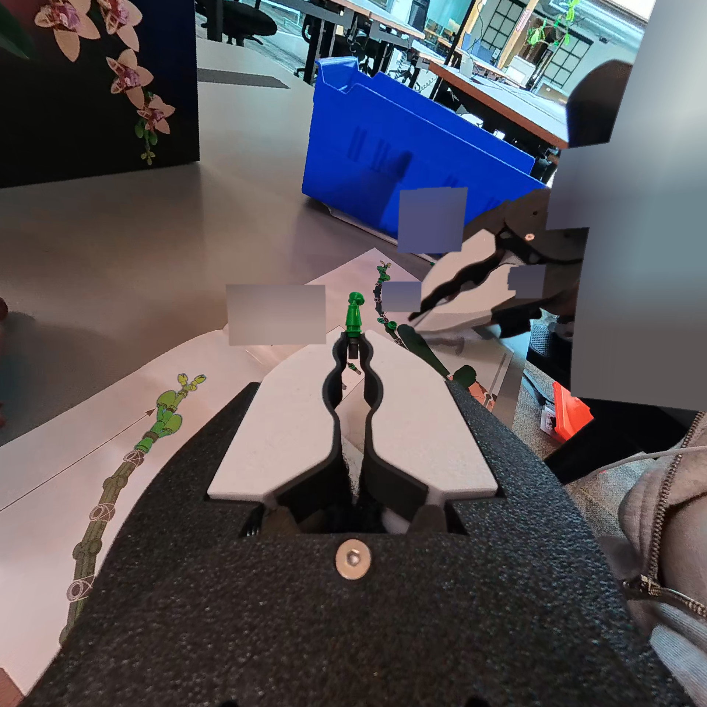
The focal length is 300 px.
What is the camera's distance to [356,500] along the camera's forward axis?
0.498 feet

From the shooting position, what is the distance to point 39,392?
0.133 m

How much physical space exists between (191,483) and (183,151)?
32.4cm

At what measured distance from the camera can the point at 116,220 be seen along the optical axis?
21.2 cm

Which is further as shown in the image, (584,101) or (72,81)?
(72,81)

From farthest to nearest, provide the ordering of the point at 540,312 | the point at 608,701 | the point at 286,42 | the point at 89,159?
the point at 286,42, the point at 540,312, the point at 89,159, the point at 608,701

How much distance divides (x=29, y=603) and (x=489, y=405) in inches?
9.98

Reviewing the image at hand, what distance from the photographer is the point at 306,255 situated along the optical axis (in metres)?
0.266

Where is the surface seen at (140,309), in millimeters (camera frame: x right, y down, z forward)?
(-126, -26, 176)

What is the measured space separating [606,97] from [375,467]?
8.01 inches

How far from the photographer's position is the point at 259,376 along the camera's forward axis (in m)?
0.176

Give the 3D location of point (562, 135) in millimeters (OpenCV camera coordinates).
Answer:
(945, -986, 1341)

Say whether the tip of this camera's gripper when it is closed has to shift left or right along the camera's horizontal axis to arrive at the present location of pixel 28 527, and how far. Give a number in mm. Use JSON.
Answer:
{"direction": "left", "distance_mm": 117}

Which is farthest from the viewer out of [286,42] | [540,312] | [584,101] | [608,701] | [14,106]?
[286,42]

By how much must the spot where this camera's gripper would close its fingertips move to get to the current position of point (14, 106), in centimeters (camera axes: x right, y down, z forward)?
(-20.1, -13.7, 3.1)

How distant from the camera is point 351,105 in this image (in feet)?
0.800

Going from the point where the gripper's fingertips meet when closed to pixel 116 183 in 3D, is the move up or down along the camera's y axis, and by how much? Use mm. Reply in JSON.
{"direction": "up", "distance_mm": 126}

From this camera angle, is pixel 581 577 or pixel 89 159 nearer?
pixel 581 577

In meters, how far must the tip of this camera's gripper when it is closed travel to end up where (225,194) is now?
0.230

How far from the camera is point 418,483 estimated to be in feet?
0.215

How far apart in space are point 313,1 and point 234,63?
2.527 metres

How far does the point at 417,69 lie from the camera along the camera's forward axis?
11.803 feet

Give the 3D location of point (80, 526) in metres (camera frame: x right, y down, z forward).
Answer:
(-0.103, 0.065, 0.112)

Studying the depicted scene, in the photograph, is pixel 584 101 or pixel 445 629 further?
pixel 584 101

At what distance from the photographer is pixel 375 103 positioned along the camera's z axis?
0.240m

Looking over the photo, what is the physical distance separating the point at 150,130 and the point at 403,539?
1.099 ft

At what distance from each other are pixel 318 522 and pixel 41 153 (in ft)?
0.959
